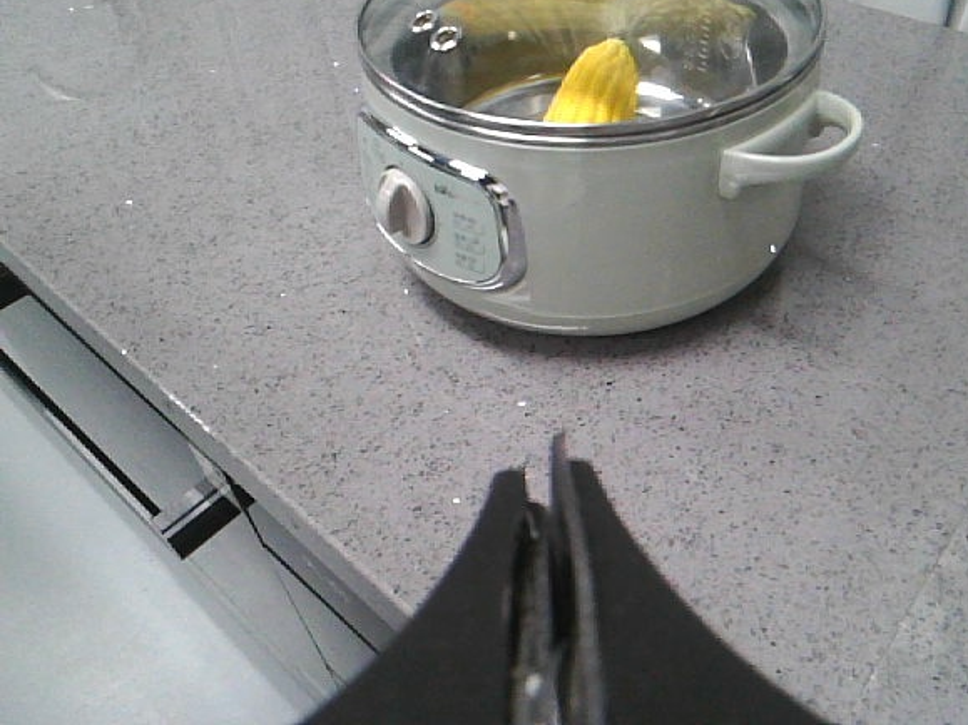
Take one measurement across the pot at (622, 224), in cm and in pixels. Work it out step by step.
Actual size ≈ 23.4 cm
Edge pixels: (360, 132), (861, 124)
Size in the image = √((861 − 360)² + (132 − 124)²) = 501 px
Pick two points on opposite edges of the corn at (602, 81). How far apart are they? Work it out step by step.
Actual size ≈ 4.3 cm
Edge pixels: (562, 81), (637, 81)
Size in the image = 637 − 562 = 75 px
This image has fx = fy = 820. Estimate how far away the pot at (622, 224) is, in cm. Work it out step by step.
Depth = focal length × actual size / size in the image = 820 × 23.4 / 501 = 38.3 cm
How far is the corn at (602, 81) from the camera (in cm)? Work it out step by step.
Depth = focal length × actual size / size in the image = 820 × 4.3 / 75 = 47.0 cm
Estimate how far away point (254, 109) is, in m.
0.64
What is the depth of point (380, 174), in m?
0.41
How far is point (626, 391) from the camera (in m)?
0.42
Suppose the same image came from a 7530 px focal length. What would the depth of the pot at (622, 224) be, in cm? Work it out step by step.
Depth = focal length × actual size / size in the image = 7530 × 23.4 / 501 = 351.7 cm
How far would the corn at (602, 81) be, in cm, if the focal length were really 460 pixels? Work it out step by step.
Depth = focal length × actual size / size in the image = 460 × 4.3 / 75 = 26.4 cm
